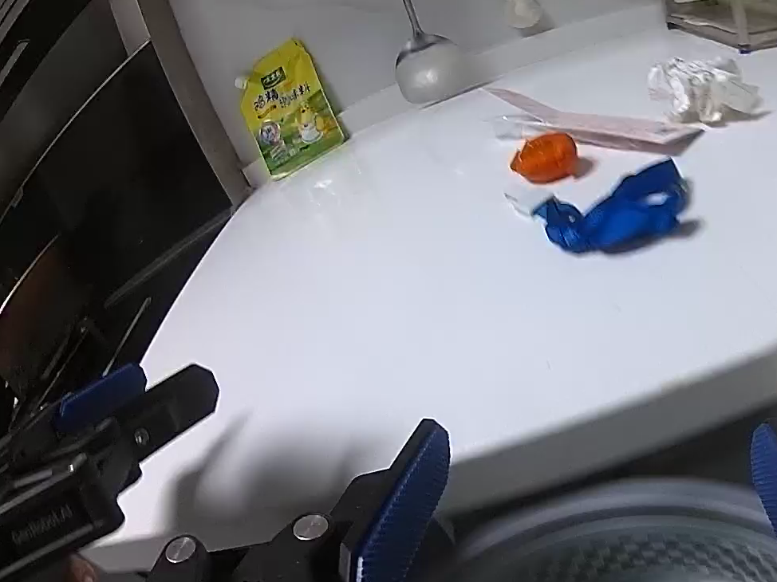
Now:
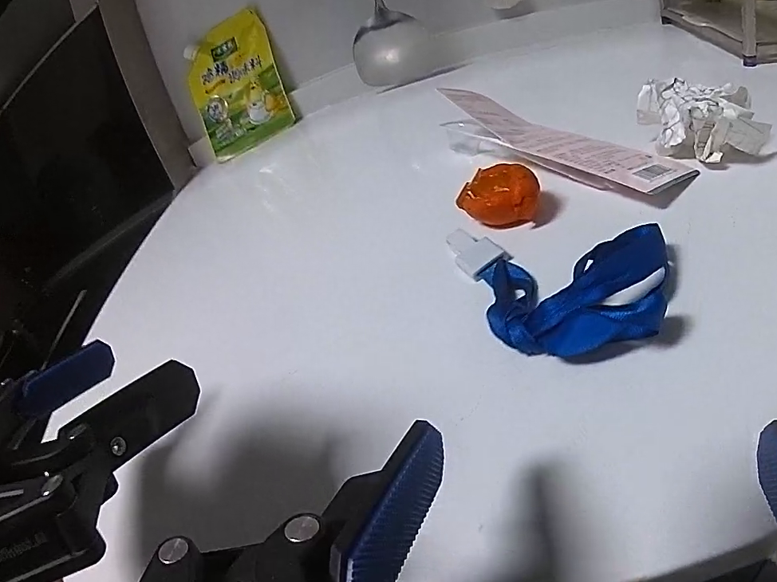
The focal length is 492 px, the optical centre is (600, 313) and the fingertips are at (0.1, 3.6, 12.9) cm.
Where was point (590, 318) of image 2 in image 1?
[625, 213]
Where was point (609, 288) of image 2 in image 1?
[638, 196]
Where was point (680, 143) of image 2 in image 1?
[686, 110]
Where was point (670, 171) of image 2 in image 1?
[680, 130]
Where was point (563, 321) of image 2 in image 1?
[605, 220]
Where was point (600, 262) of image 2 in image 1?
[628, 186]
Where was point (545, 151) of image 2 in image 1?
[577, 125]
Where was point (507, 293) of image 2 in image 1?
[559, 218]
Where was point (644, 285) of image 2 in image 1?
[664, 193]
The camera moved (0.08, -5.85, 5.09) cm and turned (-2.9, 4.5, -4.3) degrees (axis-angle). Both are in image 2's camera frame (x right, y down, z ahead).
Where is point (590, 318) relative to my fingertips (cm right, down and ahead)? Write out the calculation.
Match in image 1: (625, 213)
Lens distortion: small
With the camera's turn undone = (625, 213) rotated by (2.9, -4.5, 4.3) degrees = (595, 188)
Disparity in y = 188 - 318 = -130 px
Pixels from centre = 188 - 313 = -125 px
Depth = (focal length × move down - pixels from centre × move ahead) / disparity = (492 × (-5.85) - (-125) × 5.09) / (-130) = (-2878.2 - (-636.25)) / (-130) = -2241.95 / (-130) = 17.2 cm
Right of the camera = (x - centre x) × depth / focal length = (590 - 600) × 17.2 / 492 = -0.3 cm
Down from the camera = (y - centre y) × depth / focal length = (318 - 313) × 17.2 / 492 = 0.2 cm
From the fingertips = (right, down, depth) - fingertips = (-0.3, 0.2, 17.2) - (0.1, 3.6, 12.9) = (-0.4, -3.4, 4.3) cm
Between the fingers? no
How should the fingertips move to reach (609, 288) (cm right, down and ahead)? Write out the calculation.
Match in image 1: (638, 196)
Lens distortion: small
With the camera's turn undone = (638, 196) rotated by (2.9, -4.5, 4.3) degrees = (609, 172)
Disparity in y = 172 - 288 = -116 px
Pixels from centre = 172 - 313 = -141 px
Depth = (focal length × move down - pixels from centre × move ahead) / disparity = (492 × (-5.85) - (-141) × 5.09) / (-116) = (-2878.2 - (-717.69)) / (-116) = -2160.51 / (-116) = 18.6 cm
Right of the camera = (x - centre x) × depth / focal length = (609 - 600) × 18.6 / 492 = 0.3 cm
Down from the camera = (y - centre y) × depth / focal length = (288 - 313) × 18.6 / 492 = -0.9 cm
From the fingertips = (right, down, depth) - fingertips = (0.3, -0.9, 18.6) - (0.1, 3.6, 12.9) = (0.2, -4.5, 5.7) cm
Between the fingers? no
